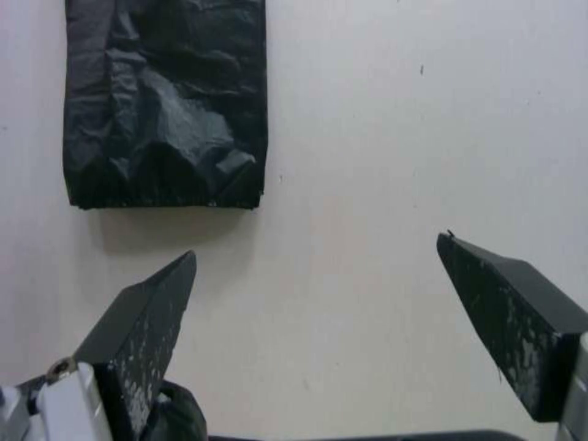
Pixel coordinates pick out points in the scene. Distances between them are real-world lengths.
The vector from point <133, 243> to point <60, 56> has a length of 264 mm.
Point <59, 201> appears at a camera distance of 546 mm.
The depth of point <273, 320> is 573 mm.
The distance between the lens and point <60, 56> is 504 mm.
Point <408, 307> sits 558 mm from the camera.
